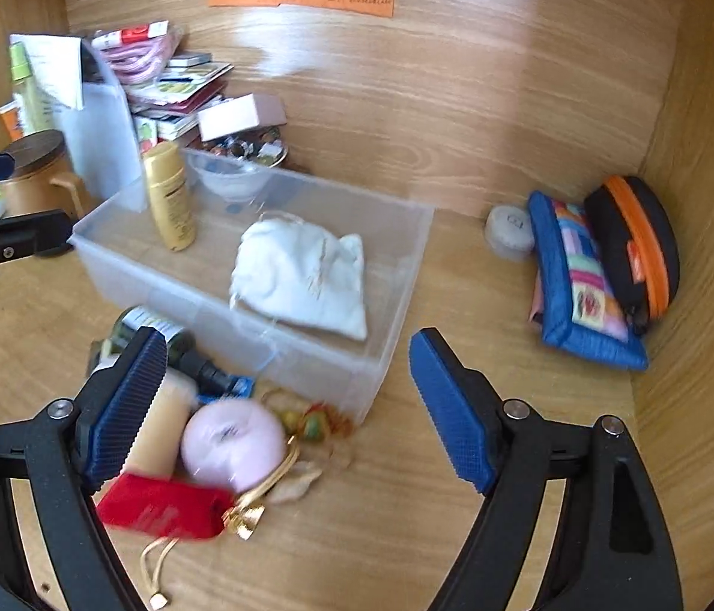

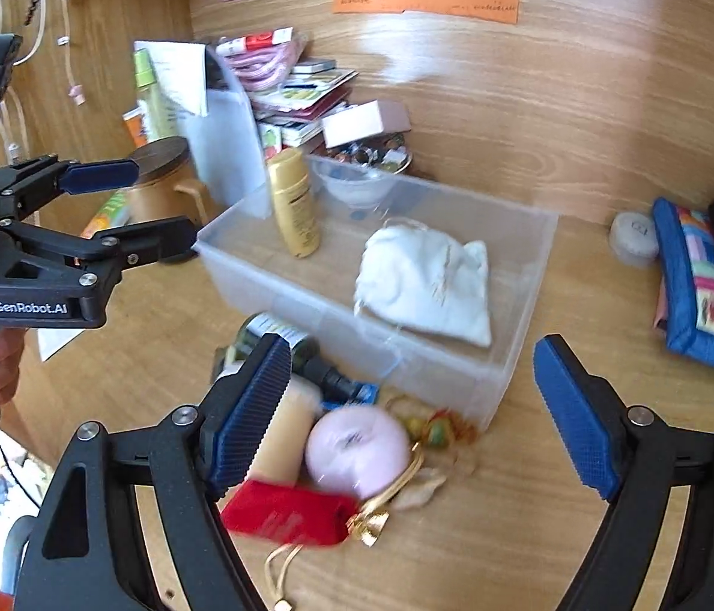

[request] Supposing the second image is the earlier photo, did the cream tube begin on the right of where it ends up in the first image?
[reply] yes
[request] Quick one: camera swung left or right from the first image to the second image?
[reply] left
